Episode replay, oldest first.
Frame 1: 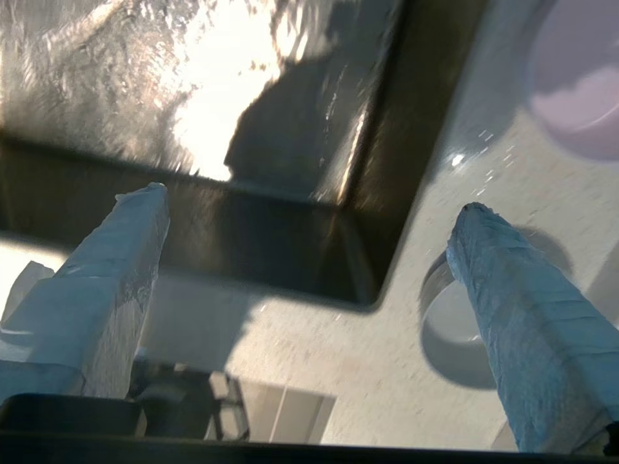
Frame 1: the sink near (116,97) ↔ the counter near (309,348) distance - 37.8 centimeters
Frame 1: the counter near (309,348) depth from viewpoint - 39.0 centimeters
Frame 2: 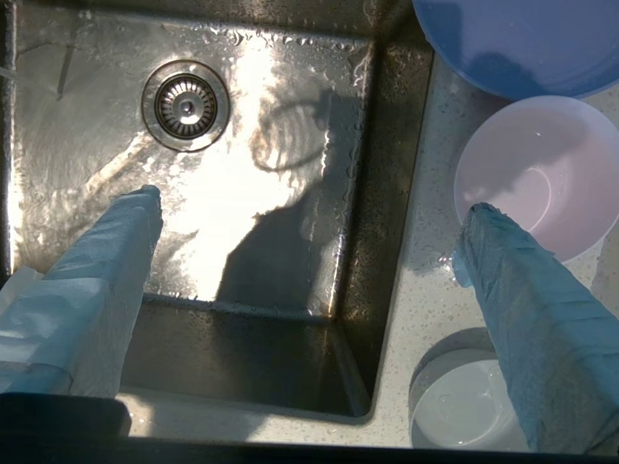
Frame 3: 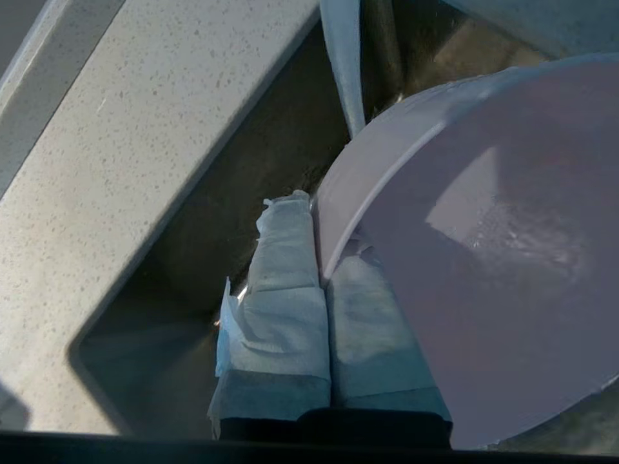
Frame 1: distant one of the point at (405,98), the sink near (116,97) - the sink near (116,97)
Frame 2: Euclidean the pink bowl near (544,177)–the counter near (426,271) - 11.7 centimeters
